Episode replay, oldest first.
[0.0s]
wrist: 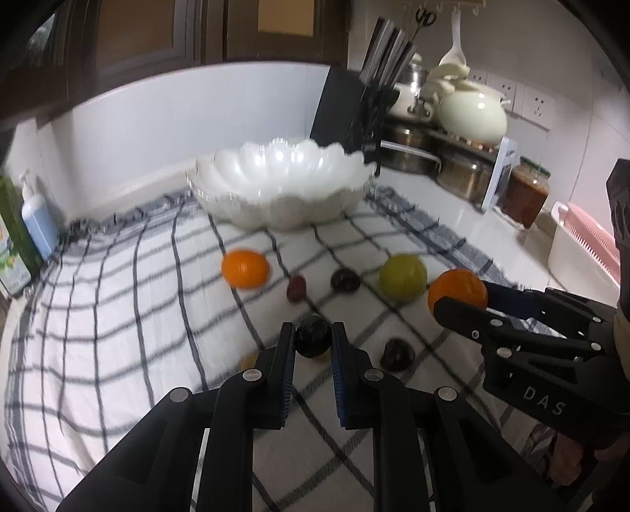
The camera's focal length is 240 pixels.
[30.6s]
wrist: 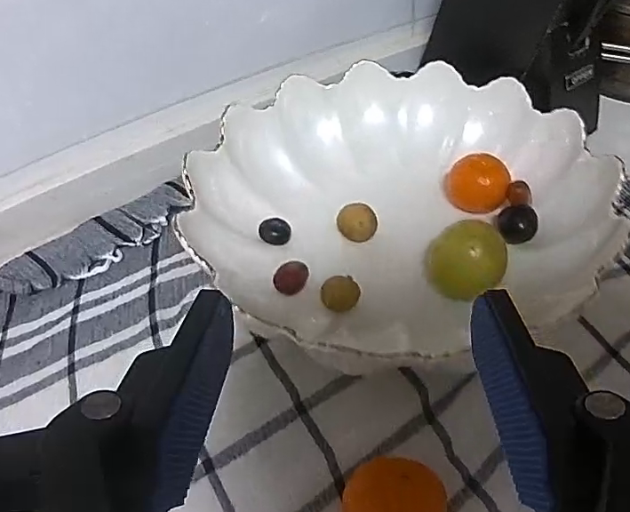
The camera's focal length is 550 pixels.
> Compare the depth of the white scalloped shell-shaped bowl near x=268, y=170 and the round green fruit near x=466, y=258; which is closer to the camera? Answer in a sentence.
That's the round green fruit.
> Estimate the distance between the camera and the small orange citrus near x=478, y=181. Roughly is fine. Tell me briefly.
Somewhere near 37 cm.
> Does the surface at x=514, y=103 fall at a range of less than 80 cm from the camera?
Yes.
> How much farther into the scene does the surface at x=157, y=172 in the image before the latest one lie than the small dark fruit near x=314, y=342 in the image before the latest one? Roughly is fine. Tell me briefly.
Roughly 26 cm farther from the camera.
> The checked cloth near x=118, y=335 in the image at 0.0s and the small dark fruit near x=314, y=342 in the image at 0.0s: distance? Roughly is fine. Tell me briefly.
Around 21 cm, point to point.
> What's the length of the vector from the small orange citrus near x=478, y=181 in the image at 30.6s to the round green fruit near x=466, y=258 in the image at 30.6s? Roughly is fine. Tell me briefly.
Straight line: 8 cm.
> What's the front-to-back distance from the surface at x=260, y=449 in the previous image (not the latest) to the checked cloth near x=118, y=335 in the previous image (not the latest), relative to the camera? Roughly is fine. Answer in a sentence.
That's about 5 cm.
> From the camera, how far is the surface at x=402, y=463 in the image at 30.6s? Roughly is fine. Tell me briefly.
Depth: 24 cm.
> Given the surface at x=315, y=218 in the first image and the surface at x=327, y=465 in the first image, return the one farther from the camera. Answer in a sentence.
The surface at x=315, y=218 in the first image is the farther one.
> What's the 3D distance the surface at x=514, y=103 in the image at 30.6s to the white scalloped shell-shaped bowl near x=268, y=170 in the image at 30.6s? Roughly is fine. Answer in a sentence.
The distance is about 20 cm.
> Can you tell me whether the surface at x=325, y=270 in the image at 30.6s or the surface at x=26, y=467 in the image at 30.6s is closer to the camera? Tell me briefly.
The surface at x=26, y=467 in the image at 30.6s, I think.
